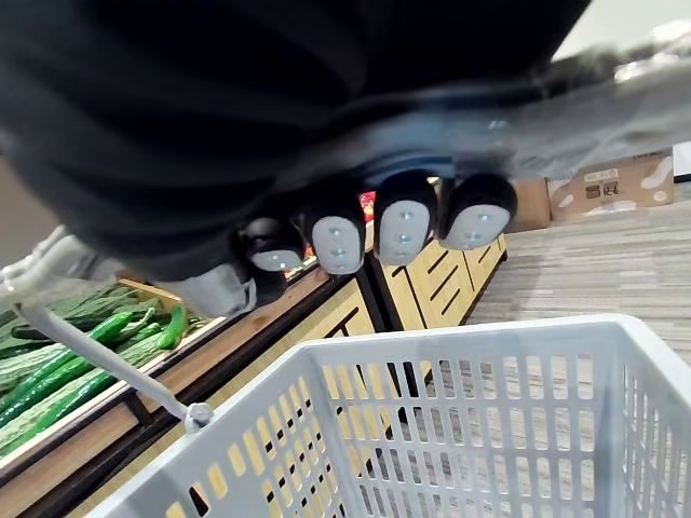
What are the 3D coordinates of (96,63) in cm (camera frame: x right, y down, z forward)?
(-3.1, -2.7, 4.1)

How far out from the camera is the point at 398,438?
0.27 metres

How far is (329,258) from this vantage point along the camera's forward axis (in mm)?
94

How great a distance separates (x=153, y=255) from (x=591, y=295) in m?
1.62

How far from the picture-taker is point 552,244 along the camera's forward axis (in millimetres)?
1780

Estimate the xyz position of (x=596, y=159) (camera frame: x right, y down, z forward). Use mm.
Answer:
(55, -24, 69)

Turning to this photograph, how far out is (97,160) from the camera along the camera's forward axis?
51 millimetres

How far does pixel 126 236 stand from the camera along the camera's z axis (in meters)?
0.07

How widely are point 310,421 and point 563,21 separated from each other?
0.29 meters

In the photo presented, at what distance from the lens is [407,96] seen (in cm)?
6.2

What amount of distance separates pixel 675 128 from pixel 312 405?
27.6 cm

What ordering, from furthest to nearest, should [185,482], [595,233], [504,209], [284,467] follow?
[595,233] → [284,467] → [185,482] → [504,209]

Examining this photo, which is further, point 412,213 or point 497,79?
point 412,213

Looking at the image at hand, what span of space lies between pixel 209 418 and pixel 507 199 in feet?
0.70

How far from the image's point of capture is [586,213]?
1.98m

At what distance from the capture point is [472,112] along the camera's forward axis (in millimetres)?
64

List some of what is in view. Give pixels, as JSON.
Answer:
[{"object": "handle", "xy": [103, 362]}]
